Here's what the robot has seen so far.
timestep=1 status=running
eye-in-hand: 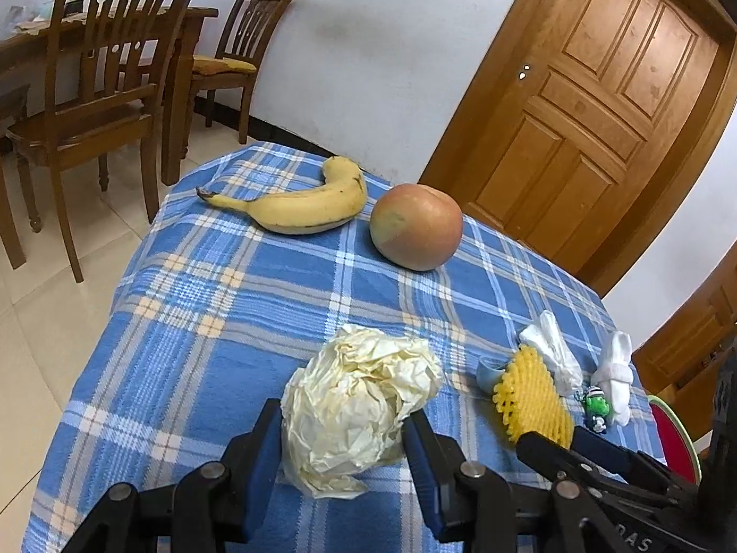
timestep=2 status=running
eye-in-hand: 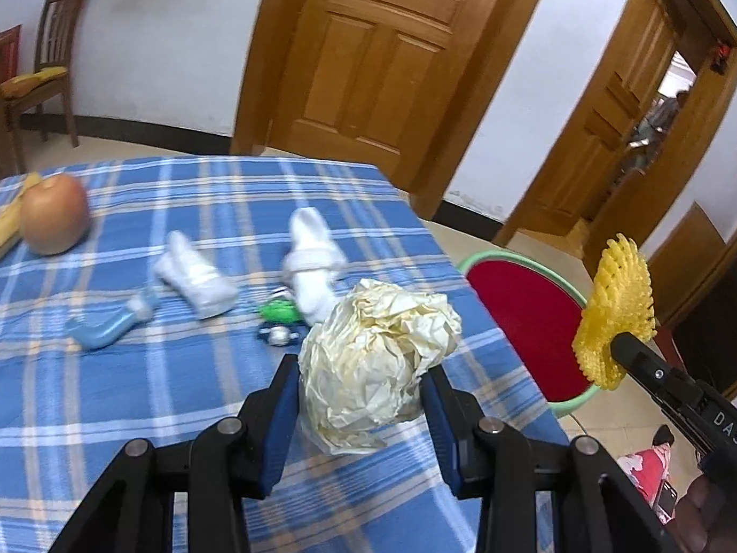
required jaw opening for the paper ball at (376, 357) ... 4.1 centimetres
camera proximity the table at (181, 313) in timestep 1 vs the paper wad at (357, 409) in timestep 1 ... the paper wad
